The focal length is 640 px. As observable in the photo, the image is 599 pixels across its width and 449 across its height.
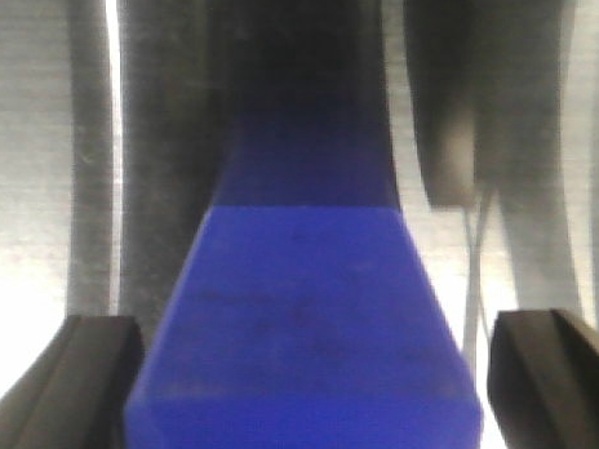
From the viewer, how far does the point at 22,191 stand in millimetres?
145

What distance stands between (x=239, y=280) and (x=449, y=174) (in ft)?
0.201

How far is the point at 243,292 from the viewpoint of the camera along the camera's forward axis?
0.322ft

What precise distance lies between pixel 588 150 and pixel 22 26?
0.401 feet

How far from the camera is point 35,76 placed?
0.135 m

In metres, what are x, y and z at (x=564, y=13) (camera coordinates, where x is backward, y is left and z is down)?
(-0.128, -0.054, -0.043)

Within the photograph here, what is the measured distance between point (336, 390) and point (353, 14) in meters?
0.082

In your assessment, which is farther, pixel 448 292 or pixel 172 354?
pixel 448 292

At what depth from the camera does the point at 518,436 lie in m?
0.097

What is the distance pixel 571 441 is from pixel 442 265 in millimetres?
69

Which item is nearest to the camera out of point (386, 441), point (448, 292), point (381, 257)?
point (386, 441)

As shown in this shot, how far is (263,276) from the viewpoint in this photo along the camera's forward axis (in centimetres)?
10.2

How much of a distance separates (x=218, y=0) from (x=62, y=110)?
0.041m

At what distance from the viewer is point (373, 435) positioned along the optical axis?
76mm

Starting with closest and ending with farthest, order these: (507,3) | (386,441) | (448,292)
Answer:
(386,441) → (507,3) → (448,292)

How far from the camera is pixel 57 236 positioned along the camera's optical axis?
149 mm

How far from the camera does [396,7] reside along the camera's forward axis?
12.8 centimetres

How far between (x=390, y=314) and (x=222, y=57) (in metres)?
0.070

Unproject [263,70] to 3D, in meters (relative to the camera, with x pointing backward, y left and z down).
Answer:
(-0.134, 0.008, -0.033)

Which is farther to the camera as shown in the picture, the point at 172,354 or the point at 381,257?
the point at 381,257

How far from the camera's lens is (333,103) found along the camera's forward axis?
0.446ft

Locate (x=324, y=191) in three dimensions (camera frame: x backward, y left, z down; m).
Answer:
(-0.143, -0.006, -0.007)

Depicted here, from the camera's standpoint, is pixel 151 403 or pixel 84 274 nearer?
pixel 151 403
